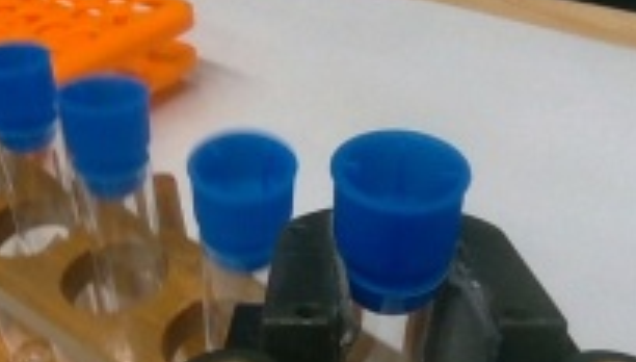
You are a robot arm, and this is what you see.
Prompt: Estimate the distance from the camera to the point at (391, 82).
[A] 105 cm
[B] 23 cm
[C] 63 cm
[D] 38 cm
Response: [D]

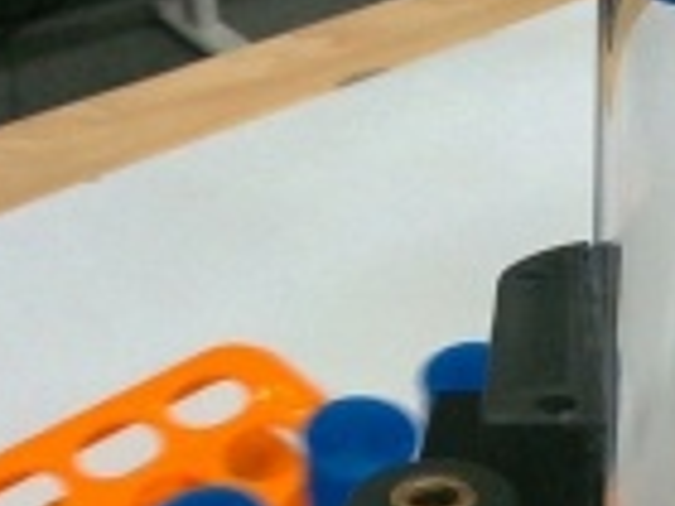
Prompt: Estimate the distance from the camera to the point at (320, 344).
[A] 9 cm
[B] 17 cm
[C] 34 cm
Response: [C]

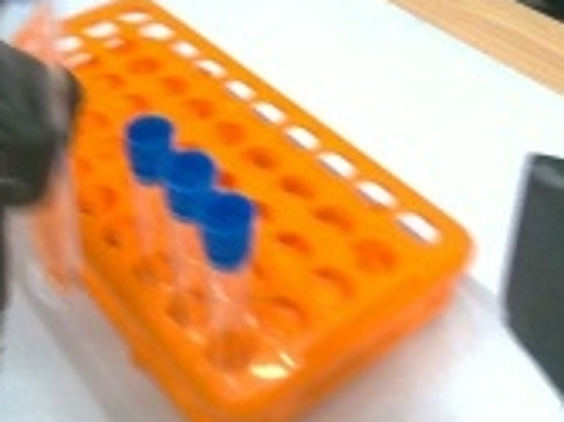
Prompt: Estimate the distance from the camera to the point at (363, 268).
[A] 29 cm
[B] 44 cm
Response: [A]

